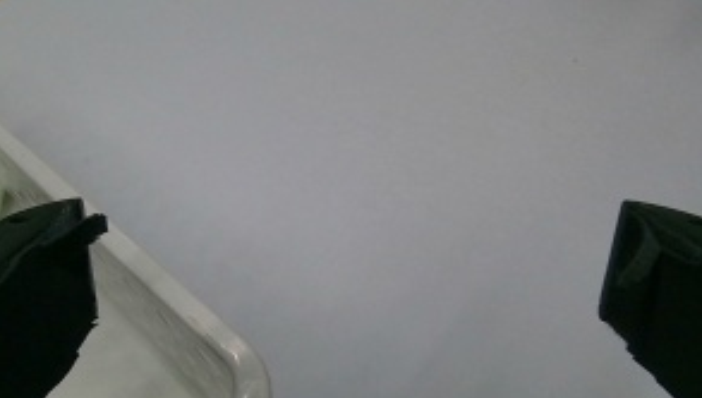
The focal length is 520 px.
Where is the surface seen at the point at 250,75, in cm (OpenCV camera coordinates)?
(-5.8, -7.0, 29.5)

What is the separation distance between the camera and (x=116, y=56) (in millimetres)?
321

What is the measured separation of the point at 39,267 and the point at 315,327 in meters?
0.13

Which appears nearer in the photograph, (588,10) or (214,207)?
(214,207)

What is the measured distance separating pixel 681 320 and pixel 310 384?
5.09 inches

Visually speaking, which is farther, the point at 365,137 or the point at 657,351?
the point at 365,137

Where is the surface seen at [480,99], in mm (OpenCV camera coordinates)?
(64, -50, 268)

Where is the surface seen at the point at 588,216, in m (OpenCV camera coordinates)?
(0.096, 0.007, 0.219)

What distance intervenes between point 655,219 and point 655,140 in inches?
7.27

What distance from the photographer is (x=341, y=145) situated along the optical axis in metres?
0.25

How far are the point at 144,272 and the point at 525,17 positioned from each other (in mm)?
270

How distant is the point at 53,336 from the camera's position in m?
0.07

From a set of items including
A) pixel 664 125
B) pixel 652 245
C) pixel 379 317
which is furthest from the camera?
pixel 664 125

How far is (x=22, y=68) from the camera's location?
0.33 metres

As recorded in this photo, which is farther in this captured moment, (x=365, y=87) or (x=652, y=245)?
(x=365, y=87)

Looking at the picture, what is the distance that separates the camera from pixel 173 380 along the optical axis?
183 millimetres

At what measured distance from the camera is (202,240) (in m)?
0.22

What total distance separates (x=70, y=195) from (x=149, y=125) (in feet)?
0.52

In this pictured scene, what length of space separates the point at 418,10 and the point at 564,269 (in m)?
0.19

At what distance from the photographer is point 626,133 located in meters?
0.25

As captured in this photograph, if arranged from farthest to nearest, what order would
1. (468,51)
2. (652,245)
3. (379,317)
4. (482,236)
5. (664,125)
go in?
(468,51)
(664,125)
(482,236)
(379,317)
(652,245)

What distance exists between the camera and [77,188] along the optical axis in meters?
0.25

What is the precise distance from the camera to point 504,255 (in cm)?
20.9
